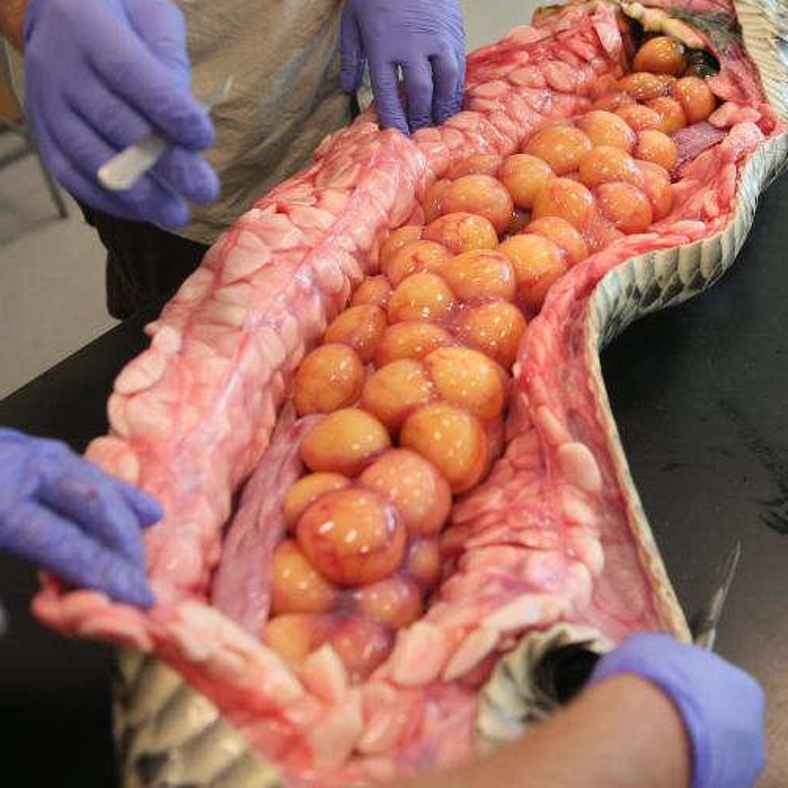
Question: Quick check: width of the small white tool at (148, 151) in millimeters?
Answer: About 18 mm.

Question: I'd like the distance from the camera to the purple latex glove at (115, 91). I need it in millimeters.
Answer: About 721 mm.

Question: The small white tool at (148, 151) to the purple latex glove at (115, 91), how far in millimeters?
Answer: About 54 mm.

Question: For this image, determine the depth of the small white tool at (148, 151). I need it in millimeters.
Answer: About 699 mm.

